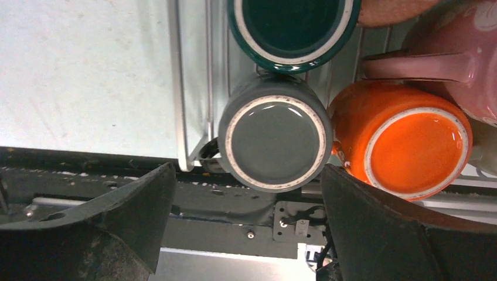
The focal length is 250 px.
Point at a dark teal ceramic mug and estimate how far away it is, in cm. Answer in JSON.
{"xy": [290, 32], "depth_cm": 15.4}
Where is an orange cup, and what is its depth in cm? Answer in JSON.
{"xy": [402, 143], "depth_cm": 17.3}
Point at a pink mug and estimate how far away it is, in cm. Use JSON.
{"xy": [446, 58], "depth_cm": 14.9}
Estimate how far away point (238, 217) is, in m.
0.359
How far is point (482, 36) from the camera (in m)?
0.136
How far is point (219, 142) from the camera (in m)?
0.183
